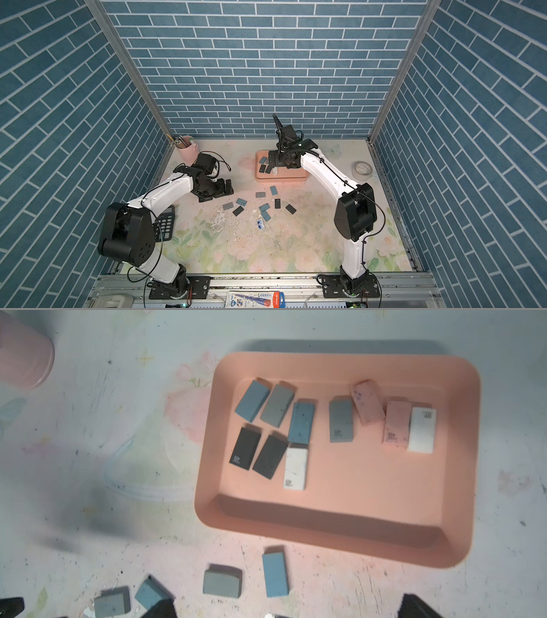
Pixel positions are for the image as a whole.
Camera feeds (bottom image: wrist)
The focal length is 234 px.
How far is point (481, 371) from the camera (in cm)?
26.0
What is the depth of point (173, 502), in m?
0.310
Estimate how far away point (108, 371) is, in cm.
35.8
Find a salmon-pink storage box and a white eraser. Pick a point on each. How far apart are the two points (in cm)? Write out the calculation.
Salmon-pink storage box: pixel (463, 460), depth ≈ 22.9 cm
White eraser: pixel (295, 468), depth ≈ 27.3 cm
Gap in the image plane ≈ 16.2 cm
Depth gap = 27.3 - 22.9 = 4.4 cm
Straight-line distance = √(gap in the image plane² + depth gap²) = √(16.2² + 4.4²) = 16.8 cm
